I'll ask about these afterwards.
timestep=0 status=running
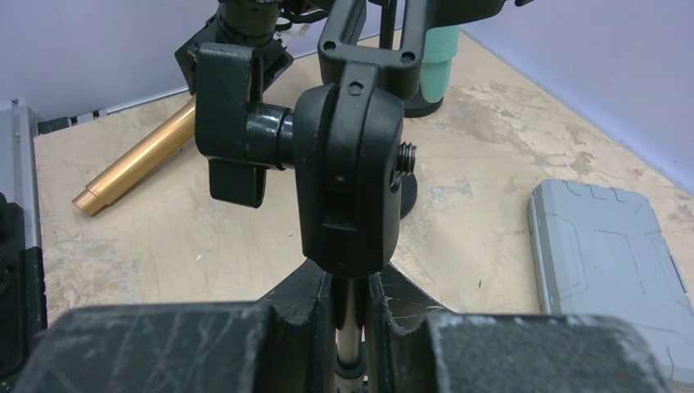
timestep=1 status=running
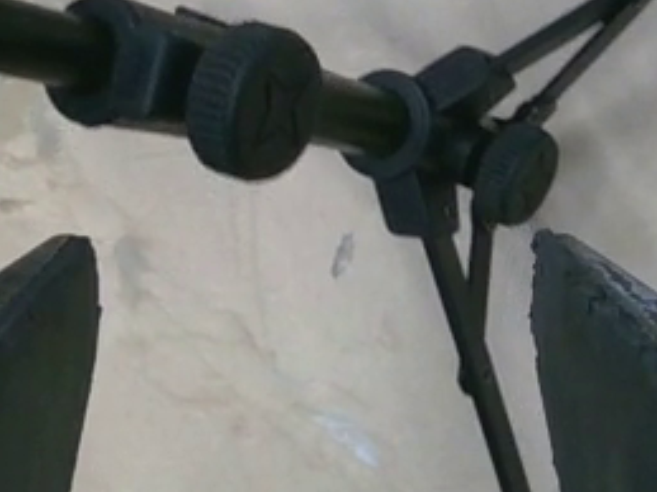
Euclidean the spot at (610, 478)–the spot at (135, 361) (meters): 0.25
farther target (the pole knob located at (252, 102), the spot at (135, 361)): spot at (135, 361)
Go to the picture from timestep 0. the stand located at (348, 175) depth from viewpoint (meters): 0.07
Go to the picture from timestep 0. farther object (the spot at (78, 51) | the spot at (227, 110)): spot at (78, 51)
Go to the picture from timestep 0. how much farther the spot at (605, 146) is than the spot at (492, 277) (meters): 0.12
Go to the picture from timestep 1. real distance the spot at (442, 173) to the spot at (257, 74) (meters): 0.09
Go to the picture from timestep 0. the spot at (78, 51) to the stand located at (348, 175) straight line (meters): 0.60
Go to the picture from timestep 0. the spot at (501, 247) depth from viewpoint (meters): 0.39
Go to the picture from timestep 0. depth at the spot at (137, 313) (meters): 0.03
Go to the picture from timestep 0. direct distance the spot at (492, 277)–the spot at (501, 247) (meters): 0.04
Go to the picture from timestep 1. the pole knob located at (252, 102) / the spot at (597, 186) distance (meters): 0.15
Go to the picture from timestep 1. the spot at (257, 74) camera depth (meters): 0.14
